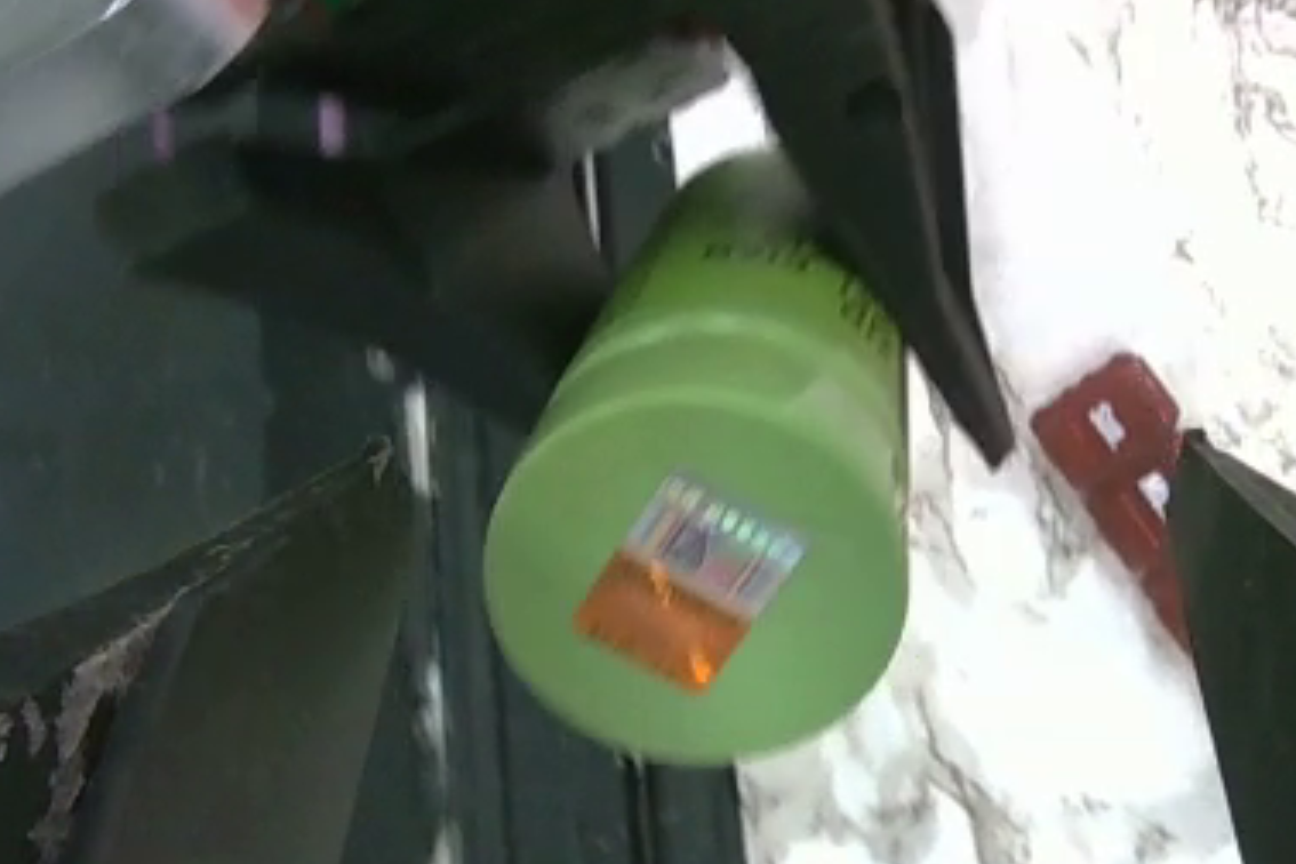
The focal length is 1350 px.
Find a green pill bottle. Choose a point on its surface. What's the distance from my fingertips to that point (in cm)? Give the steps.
Where the fingertips would meet: pixel (787, 484), depth ≈ 14.9 cm
Green pill bottle: pixel (701, 522), depth ≈ 15.2 cm
Ahead = object depth - fingertip depth = 15.2 - 14.9 = 0.3 cm
Right of the fingertips ≈ -1.0 cm
Down from the fingertips ≈ 0.5 cm
Total distance = √(ahead² + right² + down²) = √(0.3² + (-1.0)² + 0.5²) = 1.2 cm
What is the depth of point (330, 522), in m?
0.125
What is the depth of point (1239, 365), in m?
0.419
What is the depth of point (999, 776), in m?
0.406
